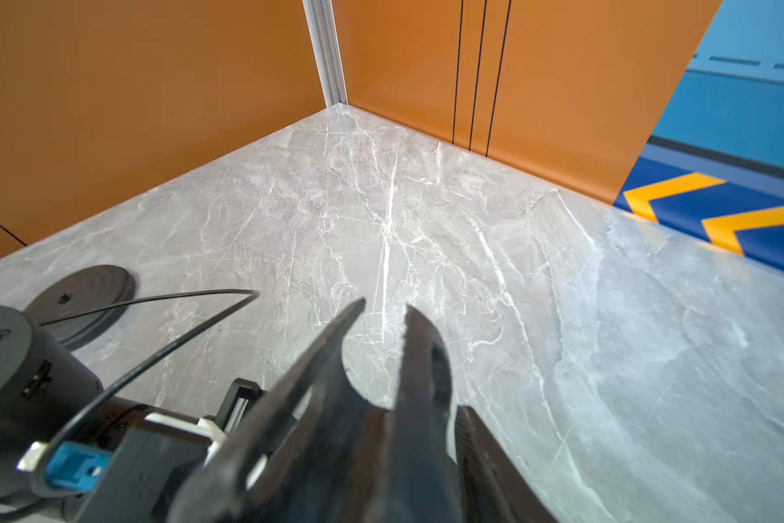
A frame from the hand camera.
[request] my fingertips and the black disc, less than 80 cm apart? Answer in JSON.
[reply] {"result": true}
